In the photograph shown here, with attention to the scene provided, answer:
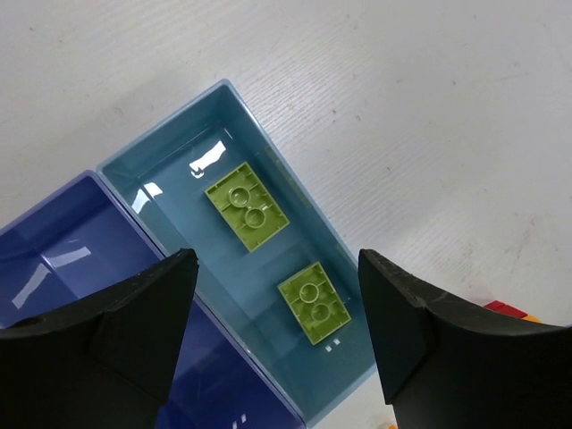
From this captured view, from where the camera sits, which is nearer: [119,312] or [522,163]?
[119,312]

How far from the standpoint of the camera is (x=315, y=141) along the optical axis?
24.7 centimetres

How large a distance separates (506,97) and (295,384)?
0.269 metres

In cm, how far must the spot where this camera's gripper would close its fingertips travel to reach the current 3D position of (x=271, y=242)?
9.2

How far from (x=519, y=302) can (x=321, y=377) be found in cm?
19.8

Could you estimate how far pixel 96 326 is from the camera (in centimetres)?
7.4

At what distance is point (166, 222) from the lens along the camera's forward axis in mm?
216

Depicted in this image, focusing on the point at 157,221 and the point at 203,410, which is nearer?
the point at 157,221

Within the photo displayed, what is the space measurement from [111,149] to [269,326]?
15.7 cm

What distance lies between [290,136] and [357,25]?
0.309 feet

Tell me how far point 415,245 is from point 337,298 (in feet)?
0.266

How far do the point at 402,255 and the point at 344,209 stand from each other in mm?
59

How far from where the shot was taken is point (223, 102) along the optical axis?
18.6 cm

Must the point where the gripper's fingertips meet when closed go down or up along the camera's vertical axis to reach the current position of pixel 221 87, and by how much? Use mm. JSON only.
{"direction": "up", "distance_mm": 79}

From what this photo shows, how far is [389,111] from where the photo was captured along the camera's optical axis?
0.257m

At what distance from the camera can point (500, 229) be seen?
0.283 metres

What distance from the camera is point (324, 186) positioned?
0.251m

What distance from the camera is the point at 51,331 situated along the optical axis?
65 mm

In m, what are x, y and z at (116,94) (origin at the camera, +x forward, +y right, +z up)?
(0.219, -0.109, 0.079)

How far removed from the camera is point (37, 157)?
21.2 cm

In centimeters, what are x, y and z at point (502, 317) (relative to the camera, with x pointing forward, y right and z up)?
(7.6, 4.7, -2.2)

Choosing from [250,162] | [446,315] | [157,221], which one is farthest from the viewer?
[250,162]

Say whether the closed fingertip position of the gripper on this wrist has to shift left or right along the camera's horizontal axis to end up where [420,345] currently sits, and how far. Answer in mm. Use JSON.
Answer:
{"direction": "right", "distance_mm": 37}

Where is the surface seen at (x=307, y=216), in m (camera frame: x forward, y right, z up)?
(0.208, 0.011, 0.002)

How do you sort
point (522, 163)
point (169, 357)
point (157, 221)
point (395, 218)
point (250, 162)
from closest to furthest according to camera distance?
point (169, 357) → point (157, 221) → point (250, 162) → point (395, 218) → point (522, 163)

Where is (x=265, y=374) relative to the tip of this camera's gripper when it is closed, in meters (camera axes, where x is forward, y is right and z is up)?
(0.027, -0.006, -0.062)

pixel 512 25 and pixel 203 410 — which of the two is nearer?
pixel 203 410
